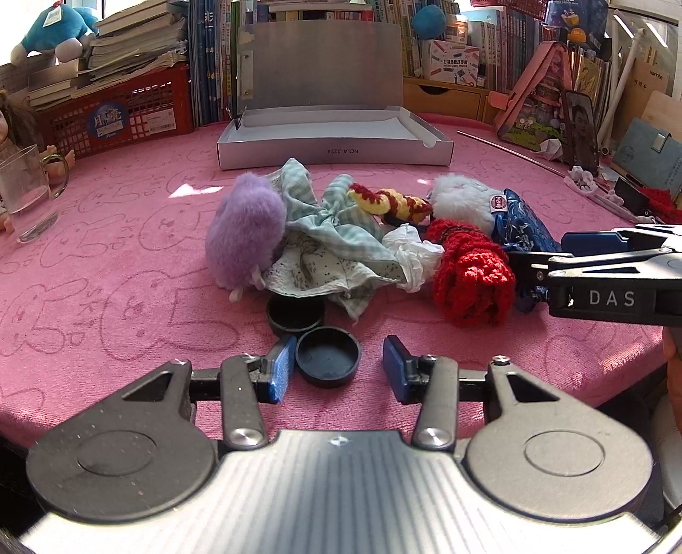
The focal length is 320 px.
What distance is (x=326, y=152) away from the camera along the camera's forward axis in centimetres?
36.5

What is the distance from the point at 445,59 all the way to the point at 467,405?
677mm

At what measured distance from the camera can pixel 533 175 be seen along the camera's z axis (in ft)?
1.369

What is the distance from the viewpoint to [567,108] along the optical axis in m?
0.423

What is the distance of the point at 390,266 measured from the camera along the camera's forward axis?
0.621ft

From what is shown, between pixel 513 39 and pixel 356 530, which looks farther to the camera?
pixel 513 39

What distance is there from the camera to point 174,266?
8.67 inches

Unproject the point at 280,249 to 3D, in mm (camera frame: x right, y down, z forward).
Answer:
(-37, -12, 196)

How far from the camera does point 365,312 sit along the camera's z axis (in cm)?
19.4

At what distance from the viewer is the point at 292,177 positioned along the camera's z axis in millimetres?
205

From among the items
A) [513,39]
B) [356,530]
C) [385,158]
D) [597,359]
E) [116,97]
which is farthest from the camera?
[513,39]

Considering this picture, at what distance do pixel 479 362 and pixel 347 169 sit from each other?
27.2cm

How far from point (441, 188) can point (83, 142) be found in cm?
69.9

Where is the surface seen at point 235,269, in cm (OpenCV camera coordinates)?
(-6.1, 0.0, 17.9)

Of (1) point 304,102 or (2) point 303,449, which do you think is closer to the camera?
(2) point 303,449

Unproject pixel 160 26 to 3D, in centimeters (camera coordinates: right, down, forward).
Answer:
(-32.8, -44.0, 38.1)

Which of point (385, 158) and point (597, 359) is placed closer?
point (597, 359)

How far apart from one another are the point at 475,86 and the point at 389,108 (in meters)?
0.241

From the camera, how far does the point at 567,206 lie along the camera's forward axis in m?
0.342

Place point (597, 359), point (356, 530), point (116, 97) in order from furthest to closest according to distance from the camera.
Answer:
point (116, 97)
point (597, 359)
point (356, 530)

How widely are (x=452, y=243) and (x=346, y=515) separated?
0.528 ft

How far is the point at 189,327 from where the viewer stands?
178 mm

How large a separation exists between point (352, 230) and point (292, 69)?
485 mm
